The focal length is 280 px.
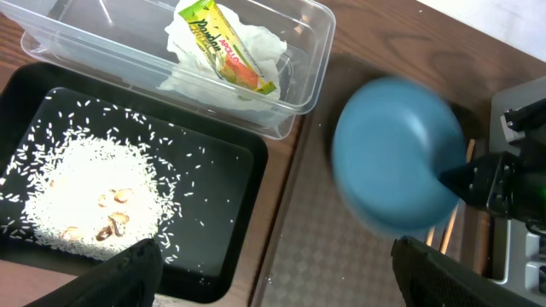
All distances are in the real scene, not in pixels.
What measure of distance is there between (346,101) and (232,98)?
182mm

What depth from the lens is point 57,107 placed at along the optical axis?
312mm

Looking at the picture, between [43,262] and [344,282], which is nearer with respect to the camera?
[43,262]

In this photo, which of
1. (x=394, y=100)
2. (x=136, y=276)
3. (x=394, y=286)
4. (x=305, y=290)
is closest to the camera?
(x=136, y=276)

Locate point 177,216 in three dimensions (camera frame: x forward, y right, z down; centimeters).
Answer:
(32.0, -11.3, 7.2)

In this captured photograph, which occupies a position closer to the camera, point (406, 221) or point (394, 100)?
point (406, 221)

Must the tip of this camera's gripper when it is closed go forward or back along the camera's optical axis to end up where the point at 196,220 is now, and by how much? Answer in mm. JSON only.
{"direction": "forward", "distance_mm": 229}

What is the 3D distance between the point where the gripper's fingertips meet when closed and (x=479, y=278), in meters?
0.058

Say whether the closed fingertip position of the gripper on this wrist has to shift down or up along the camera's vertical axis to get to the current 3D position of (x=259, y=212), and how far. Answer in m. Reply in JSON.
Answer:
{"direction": "down", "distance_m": 0.040}

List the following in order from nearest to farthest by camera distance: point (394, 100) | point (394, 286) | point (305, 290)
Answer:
point (305, 290) < point (394, 286) < point (394, 100)

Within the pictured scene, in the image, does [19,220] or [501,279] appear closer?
[19,220]

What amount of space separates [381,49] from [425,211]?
25.9 centimetres

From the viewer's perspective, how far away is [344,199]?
37.6cm

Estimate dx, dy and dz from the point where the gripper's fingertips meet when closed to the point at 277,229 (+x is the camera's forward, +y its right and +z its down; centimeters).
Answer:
(25.0, 0.4, 6.1)

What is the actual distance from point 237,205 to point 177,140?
10.9 centimetres

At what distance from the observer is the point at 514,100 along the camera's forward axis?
17.55 inches

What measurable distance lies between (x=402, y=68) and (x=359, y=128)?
0.139 meters

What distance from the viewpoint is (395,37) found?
45.6cm

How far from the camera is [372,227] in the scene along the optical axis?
378 millimetres

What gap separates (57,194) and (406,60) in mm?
515

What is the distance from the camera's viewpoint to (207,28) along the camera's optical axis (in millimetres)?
326

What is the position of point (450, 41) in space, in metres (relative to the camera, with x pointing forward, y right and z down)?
(0.485, 0.311, -0.199)

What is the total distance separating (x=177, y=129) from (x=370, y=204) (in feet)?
0.891

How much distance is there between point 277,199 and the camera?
13.96 inches

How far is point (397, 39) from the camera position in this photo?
1.498 ft

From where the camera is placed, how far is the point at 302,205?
0.360 m

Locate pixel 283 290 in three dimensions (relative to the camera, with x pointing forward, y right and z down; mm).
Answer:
(332, 10, 164)
